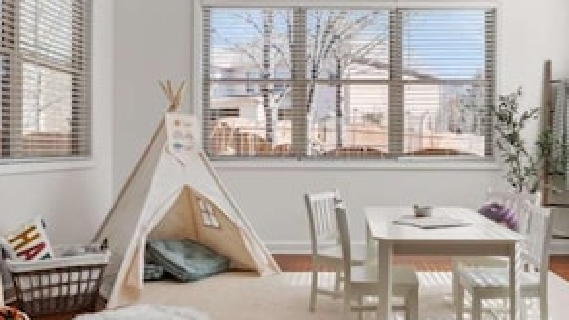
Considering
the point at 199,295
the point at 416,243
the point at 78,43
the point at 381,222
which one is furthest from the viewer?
the point at 78,43

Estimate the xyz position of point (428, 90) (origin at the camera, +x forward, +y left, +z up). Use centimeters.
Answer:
(583, -134, 65)

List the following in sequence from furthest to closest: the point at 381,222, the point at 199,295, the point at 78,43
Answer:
the point at 78,43 > the point at 199,295 > the point at 381,222

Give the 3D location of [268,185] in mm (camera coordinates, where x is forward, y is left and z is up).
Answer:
(5867, 130, -230)

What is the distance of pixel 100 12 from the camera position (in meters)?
5.70

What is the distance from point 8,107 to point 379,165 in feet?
10.0

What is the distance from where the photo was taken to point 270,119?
592 centimetres

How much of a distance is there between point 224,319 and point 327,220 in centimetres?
87

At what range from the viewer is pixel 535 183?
5568mm

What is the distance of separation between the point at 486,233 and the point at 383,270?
1.68 ft

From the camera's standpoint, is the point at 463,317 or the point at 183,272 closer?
the point at 463,317

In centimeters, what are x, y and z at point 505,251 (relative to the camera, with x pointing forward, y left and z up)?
(273, -97, -40)

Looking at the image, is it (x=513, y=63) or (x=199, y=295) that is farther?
(x=513, y=63)

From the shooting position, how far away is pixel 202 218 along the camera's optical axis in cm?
506

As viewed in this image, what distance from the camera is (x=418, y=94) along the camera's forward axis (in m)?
5.83

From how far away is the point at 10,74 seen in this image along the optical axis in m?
4.37

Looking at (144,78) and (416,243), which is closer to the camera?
(416,243)

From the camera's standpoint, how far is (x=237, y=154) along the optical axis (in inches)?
234

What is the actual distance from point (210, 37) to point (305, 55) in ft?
2.92

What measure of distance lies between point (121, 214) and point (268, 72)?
2.05 meters

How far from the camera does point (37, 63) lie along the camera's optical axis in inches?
185

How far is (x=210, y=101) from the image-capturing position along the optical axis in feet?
19.5

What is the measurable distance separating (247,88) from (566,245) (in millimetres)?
3252
